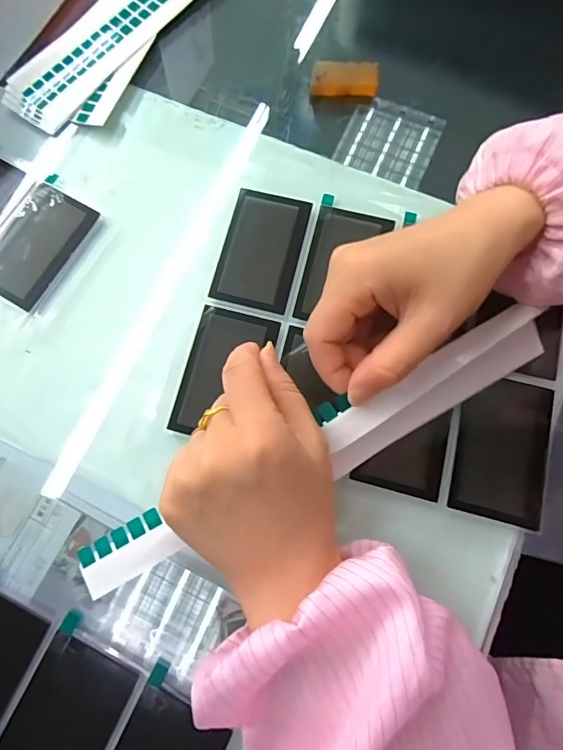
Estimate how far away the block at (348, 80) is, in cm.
32.2
